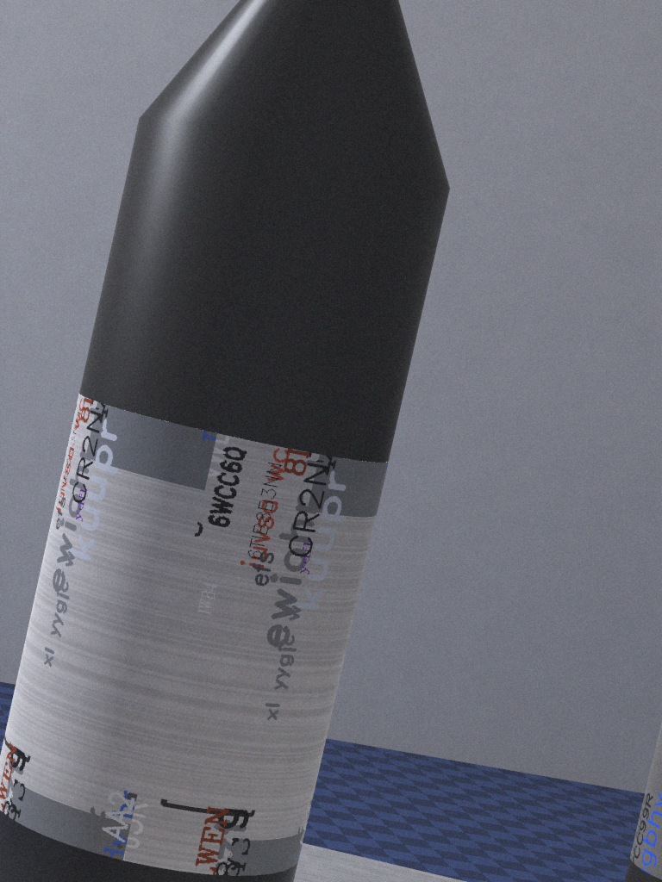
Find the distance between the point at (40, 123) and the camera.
3.00 m or so.

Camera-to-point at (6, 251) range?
3.01 m.

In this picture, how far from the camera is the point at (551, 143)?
It's about 3.17 m away.

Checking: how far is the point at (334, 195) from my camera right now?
Depth: 0.58 m.

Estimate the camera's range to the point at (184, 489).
Maybe 0.58 m.

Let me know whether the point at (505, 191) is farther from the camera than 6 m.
No

